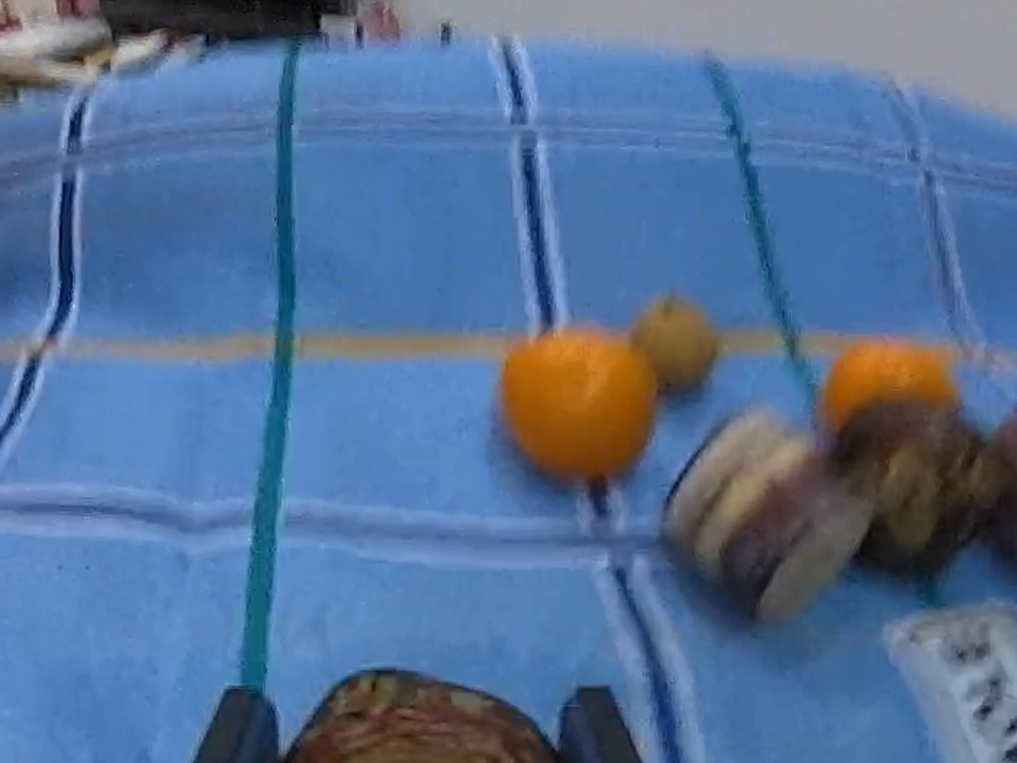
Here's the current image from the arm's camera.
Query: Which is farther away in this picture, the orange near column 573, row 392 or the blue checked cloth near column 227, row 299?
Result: blue checked cloth
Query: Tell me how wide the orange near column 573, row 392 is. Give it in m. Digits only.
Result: 0.038
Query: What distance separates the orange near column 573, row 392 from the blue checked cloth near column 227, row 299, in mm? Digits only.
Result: 122
